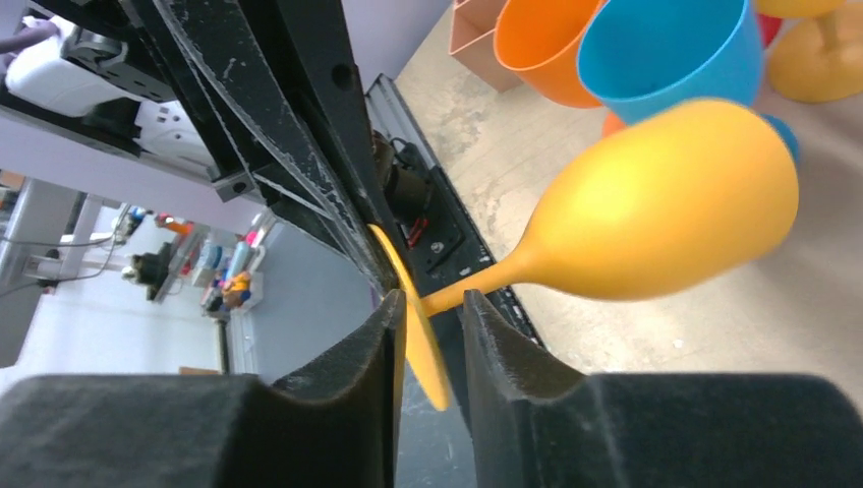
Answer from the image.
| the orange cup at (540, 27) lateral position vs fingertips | right by 7.8cm |
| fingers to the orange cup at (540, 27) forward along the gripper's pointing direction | 25.7cm |
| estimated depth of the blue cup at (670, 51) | 25.9cm |
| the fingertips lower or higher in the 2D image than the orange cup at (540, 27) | lower |
